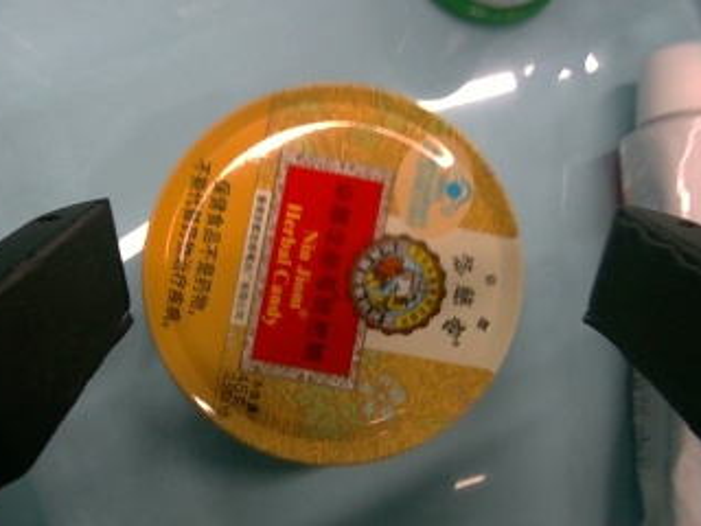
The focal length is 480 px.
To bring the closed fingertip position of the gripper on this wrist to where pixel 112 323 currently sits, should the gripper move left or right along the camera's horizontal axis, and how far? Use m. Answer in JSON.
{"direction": "left", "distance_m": 0.039}

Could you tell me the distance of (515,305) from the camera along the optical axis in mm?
90

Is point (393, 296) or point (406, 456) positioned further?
point (406, 456)

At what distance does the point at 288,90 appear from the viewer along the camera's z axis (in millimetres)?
87

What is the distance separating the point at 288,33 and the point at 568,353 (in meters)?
0.10

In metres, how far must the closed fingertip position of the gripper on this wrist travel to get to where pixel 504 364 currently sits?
0.05

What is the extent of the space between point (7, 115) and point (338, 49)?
79 mm

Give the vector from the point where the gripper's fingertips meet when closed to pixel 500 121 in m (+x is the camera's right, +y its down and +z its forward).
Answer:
(0.037, -0.030, 0.009)

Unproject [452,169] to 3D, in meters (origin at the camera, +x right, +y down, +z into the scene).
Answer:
(0.019, -0.017, 0.090)

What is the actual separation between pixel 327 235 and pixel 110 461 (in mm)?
71

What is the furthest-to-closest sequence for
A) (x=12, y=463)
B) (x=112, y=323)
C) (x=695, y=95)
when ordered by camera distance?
(x=695, y=95) → (x=112, y=323) → (x=12, y=463)

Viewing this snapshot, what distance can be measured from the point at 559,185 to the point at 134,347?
107 millimetres

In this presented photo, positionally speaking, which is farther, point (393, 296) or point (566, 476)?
point (566, 476)

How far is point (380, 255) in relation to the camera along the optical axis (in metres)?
0.09

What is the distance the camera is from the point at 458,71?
0.12 meters

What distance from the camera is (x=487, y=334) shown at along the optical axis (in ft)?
0.29

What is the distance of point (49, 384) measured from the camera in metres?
0.06

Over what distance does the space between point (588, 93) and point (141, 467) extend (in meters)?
0.14

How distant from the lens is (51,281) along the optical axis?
0.06 meters

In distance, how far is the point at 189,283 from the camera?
8.3 centimetres

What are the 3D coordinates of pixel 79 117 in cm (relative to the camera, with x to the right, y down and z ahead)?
(-6.3, -3.4, 10.7)

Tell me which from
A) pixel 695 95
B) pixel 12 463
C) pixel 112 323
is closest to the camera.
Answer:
pixel 12 463

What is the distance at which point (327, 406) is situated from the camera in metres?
0.09

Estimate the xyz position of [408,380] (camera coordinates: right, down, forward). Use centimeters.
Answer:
(1.0, 2.1, 8.7)

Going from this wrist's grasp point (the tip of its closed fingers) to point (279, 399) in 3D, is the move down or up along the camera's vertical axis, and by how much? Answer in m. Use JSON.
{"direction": "down", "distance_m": 0.029}
